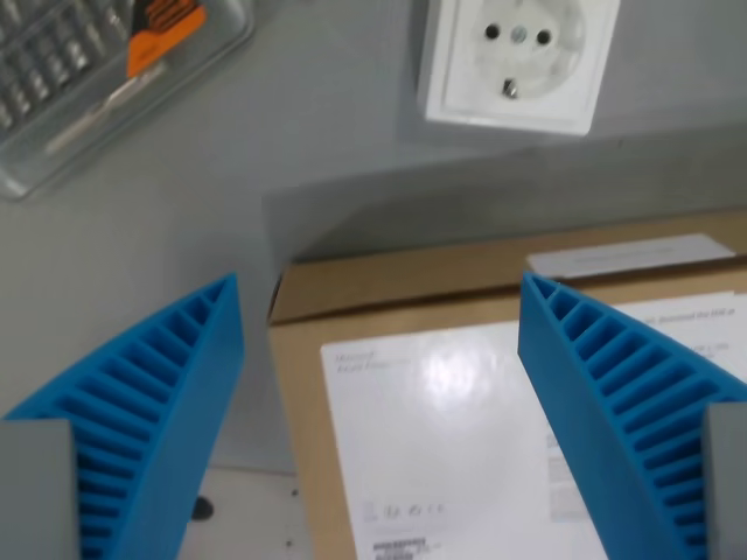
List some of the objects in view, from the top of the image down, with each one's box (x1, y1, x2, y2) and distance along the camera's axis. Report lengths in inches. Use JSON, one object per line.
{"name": "white power socket", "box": [418, 0, 620, 134], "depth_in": 10.4}
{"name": "clear plastic drill case", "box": [0, 0, 253, 198], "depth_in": 10.9}
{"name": "brown cardboard box", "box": [270, 211, 747, 560], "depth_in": 11.1}

